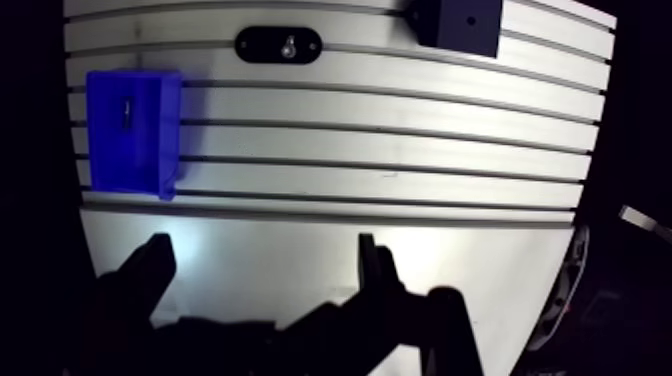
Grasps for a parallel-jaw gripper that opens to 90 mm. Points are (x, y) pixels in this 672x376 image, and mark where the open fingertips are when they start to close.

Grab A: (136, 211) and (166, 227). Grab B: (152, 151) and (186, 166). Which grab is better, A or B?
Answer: B

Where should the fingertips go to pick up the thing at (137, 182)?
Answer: [[154, 122], [184, 124]]

